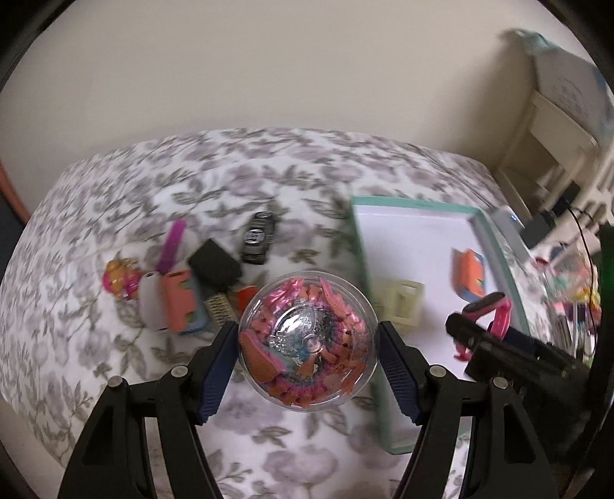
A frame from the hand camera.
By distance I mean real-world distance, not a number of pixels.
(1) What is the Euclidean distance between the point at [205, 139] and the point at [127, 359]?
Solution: About 42.3 cm.
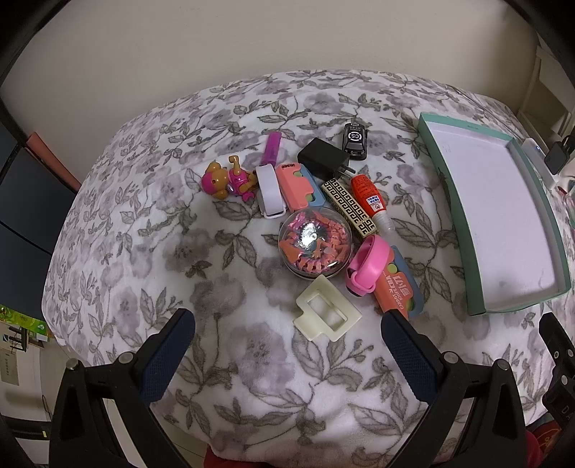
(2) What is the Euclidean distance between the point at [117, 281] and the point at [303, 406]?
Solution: About 30.1 cm.
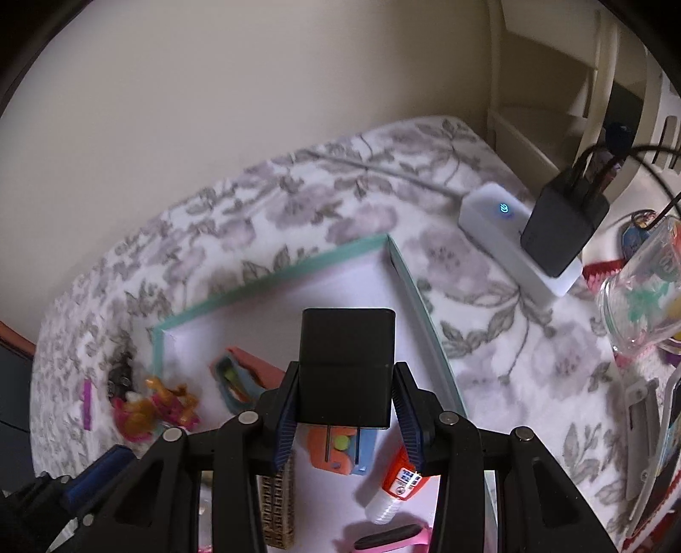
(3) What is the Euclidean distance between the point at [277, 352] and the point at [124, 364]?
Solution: About 20.6 cm.
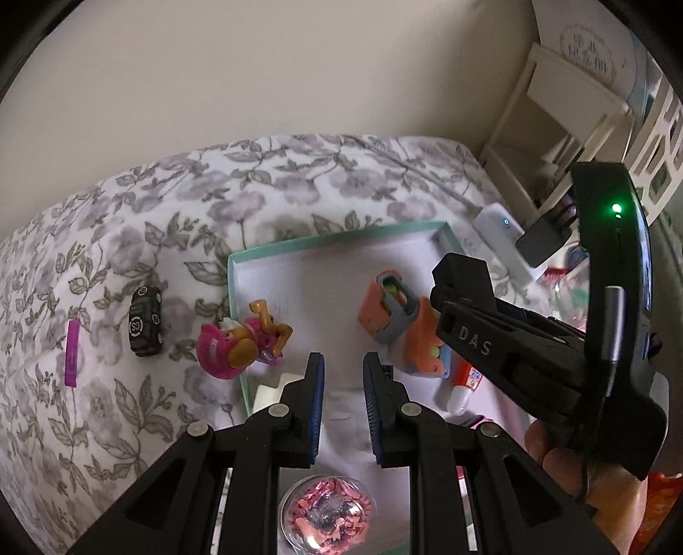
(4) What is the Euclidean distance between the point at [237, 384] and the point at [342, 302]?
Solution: About 11.8 cm.
